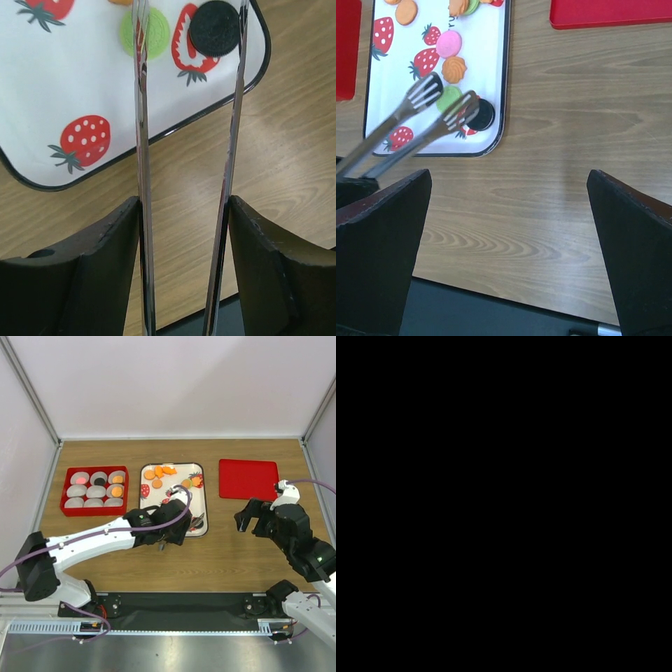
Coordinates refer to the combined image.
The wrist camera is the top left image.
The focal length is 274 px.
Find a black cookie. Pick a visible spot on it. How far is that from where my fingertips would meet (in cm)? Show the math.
Where the fingertips would meet: pixel (183, 202), depth ≈ 14.9 cm
Black cookie: pixel (214, 28), depth ≈ 24.0 cm
Forward = object depth − fingertip depth = 24.0 − 14.9 = 9.1 cm
Right of the fingertips ≈ 2.6 cm
Down from the fingertips ≈ -14.3 cm
Straight-line distance = √(forward² + right² + down²) = √(9.1² + 2.6² + (-14.3)²) = 17.1 cm
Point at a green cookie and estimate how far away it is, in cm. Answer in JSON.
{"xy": [160, 31], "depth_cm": 24.4}
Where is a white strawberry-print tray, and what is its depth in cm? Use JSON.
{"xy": [24, 91], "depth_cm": 24.9}
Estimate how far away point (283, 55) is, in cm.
25.8
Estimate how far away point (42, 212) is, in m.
0.275
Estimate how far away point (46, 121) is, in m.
0.255
